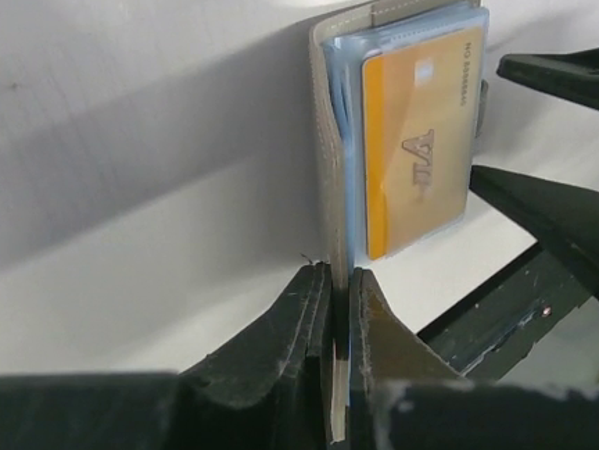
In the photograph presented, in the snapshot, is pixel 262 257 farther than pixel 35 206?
Yes

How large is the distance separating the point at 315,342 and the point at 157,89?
9.2 cm

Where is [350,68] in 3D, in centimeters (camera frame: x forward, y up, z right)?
(16.8, 4.9, 1.6)

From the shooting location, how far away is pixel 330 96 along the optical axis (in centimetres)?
17.3

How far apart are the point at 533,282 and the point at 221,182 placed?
30.2 cm

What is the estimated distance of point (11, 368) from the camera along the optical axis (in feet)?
0.560

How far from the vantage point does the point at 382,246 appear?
0.715ft

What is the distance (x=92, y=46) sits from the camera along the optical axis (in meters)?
0.138

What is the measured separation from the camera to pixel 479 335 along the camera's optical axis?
0.380m

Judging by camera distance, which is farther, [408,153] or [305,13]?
[408,153]

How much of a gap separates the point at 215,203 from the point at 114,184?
3.5cm

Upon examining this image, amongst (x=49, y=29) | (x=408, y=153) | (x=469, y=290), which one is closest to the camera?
(x=49, y=29)

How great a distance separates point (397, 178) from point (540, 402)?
174mm

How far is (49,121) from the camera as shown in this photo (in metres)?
0.141

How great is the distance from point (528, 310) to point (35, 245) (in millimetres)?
369

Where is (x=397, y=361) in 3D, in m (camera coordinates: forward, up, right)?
(0.081, -0.021, 0.015)

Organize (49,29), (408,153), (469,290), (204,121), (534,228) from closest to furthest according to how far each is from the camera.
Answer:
(49,29)
(204,121)
(408,153)
(534,228)
(469,290)

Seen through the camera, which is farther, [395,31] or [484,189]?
[484,189]

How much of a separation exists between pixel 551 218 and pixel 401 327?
14.7cm

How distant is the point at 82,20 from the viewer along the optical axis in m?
0.133

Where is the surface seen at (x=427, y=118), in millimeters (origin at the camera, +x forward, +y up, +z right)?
(194, 39, 47)

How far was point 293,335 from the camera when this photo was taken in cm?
9.5

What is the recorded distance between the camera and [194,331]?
0.209 metres
